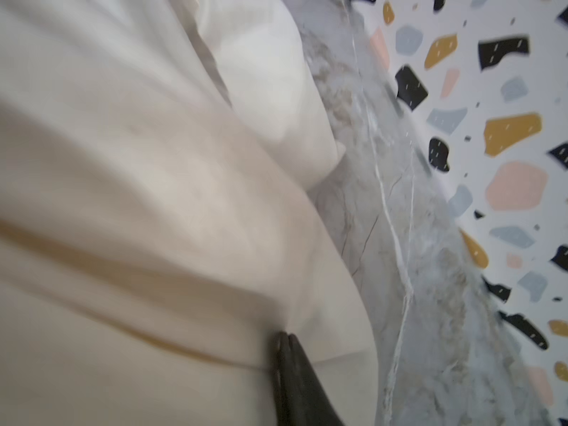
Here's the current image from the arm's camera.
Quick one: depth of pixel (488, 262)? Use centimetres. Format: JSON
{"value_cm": 36}

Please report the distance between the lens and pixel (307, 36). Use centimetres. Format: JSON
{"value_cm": 30}

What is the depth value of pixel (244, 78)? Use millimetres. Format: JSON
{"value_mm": 150}

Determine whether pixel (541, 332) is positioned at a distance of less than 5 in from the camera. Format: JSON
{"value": false}

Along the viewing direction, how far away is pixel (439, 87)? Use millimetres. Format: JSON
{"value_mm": 332}

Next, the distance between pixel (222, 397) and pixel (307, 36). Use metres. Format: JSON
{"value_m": 0.34}

